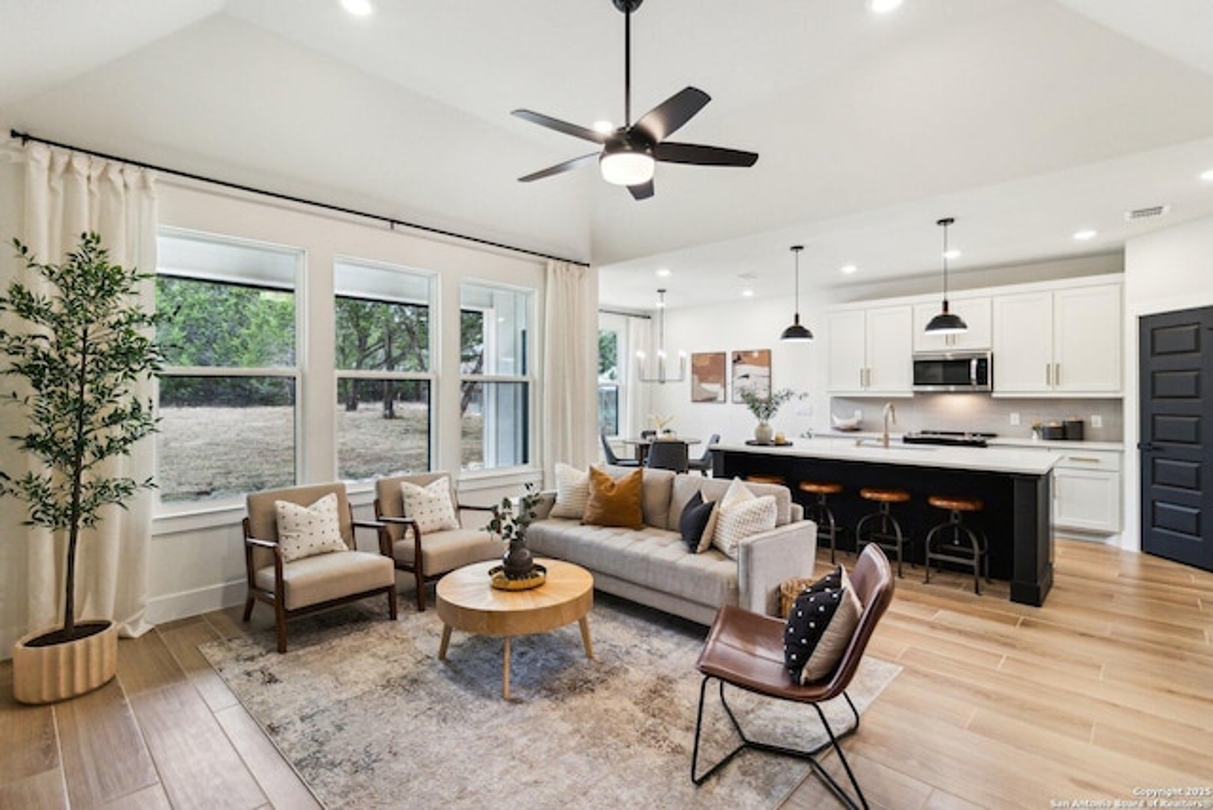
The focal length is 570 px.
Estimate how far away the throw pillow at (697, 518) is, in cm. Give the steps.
Edges: (700, 492), (692, 553)
Real span ≈ 39.6 cm
Span in pixels = √((700 − 692)² + (553 − 492)²) = 62 px
Depth = focal length × real span / span in pixels = 570 × 39.6 / 62 = 364.1 cm
